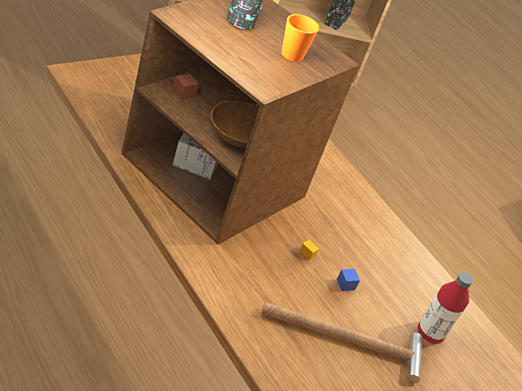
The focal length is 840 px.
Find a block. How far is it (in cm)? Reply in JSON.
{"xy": [348, 279], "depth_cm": 178.4}
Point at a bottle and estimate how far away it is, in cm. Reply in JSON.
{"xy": [445, 309], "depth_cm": 169.3}
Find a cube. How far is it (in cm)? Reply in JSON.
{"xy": [185, 86], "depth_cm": 178.9}
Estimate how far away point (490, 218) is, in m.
3.406
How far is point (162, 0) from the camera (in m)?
3.963
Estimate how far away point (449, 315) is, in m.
1.699
